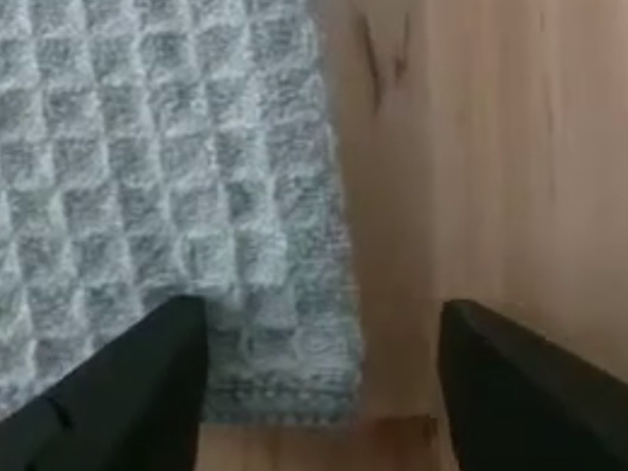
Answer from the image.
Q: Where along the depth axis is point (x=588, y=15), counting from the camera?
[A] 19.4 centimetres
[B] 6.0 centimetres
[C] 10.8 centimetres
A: C
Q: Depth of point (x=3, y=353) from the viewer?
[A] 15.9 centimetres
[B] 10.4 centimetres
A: B
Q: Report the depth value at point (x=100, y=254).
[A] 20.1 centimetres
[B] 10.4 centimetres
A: B
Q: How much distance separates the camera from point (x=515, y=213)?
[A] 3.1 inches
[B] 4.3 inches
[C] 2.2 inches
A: B
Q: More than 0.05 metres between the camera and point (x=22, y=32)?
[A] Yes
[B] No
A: A
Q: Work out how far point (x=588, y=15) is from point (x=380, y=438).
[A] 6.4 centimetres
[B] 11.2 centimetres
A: A
